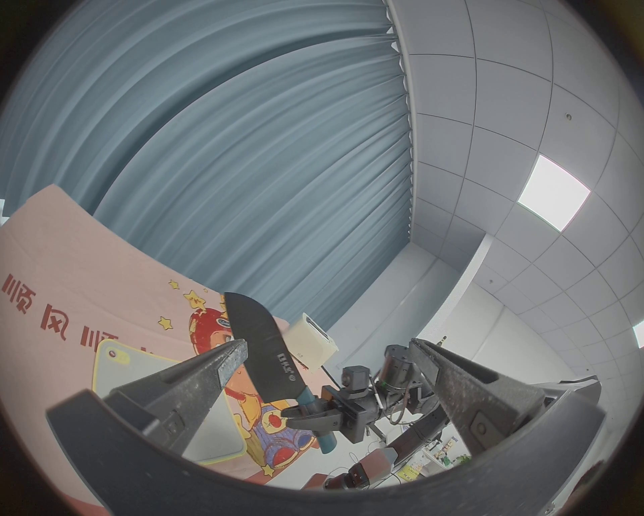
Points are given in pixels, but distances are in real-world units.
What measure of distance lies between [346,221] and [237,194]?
1.09 m

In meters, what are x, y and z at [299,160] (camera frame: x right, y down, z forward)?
(-0.147, -0.642, 1.058)

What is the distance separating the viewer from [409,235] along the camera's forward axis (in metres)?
3.24

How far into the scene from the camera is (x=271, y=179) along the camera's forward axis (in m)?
1.03

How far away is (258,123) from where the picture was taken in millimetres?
807

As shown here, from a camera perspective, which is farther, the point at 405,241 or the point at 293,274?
the point at 405,241

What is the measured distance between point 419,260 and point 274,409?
3.41 meters

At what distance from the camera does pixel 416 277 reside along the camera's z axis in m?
2.98

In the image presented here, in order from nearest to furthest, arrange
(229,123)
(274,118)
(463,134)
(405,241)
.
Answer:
(229,123) < (274,118) < (463,134) < (405,241)

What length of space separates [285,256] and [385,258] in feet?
6.89

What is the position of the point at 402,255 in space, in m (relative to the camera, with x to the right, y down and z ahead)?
(1.595, -0.029, 3.262)

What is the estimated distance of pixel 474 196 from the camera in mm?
1527

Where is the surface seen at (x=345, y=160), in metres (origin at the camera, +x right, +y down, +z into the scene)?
(0.195, -0.787, 1.296)

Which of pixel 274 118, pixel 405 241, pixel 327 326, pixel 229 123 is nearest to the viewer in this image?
pixel 229 123

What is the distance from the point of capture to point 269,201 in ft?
3.63

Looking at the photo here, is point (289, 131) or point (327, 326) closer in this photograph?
point (289, 131)

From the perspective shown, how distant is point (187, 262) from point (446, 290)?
3560 millimetres

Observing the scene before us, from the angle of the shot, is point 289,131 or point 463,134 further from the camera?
point 463,134

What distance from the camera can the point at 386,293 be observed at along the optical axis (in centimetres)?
303.4

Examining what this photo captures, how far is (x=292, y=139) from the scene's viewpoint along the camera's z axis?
961 millimetres

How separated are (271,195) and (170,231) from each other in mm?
653

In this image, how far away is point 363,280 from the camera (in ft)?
9.25

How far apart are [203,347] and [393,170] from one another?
2.16 m
